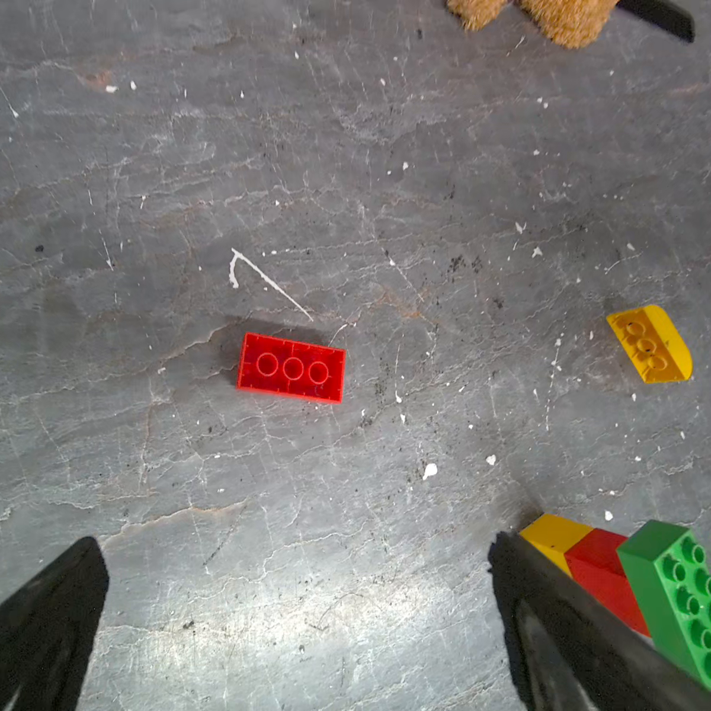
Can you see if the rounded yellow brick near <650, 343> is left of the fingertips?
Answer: No
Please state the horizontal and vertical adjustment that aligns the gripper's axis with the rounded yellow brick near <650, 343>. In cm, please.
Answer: Right by 29.0 cm / down by 6.3 cm
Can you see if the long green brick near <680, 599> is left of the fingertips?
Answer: No
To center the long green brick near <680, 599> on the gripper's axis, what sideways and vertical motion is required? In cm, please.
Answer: Right by 18.8 cm / down by 10.8 cm
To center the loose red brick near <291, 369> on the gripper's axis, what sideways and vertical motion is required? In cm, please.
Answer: Left by 0.5 cm / down by 3.6 cm
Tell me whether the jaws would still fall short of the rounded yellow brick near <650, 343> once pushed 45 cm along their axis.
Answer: No
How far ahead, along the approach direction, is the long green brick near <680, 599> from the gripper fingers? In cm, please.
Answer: Approx. 5.9 cm
